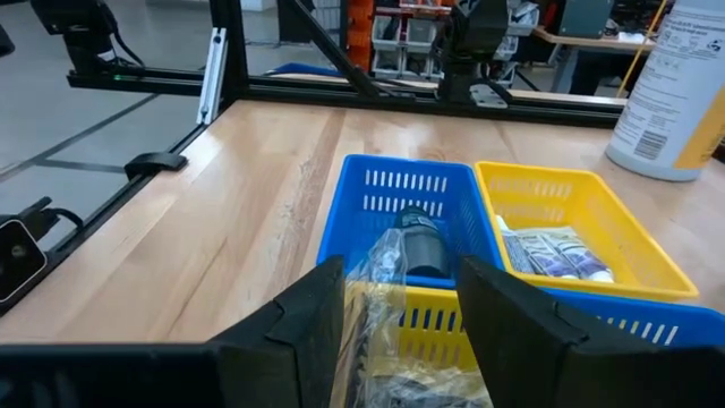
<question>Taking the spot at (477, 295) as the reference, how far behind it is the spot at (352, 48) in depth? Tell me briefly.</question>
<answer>Something like 2.359 meters.</answer>
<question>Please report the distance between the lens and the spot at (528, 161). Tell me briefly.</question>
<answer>0.475 meters from the camera.</answer>
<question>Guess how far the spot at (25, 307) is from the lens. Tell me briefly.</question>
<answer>Estimated at 0.244 meters.</answer>
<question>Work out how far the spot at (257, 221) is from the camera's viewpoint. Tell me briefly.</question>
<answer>0.337 meters or so.</answer>
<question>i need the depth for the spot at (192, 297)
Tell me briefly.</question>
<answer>Depth: 0.260 meters.</answer>
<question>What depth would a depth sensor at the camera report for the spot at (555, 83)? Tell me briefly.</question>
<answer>2.393 meters or so.</answer>
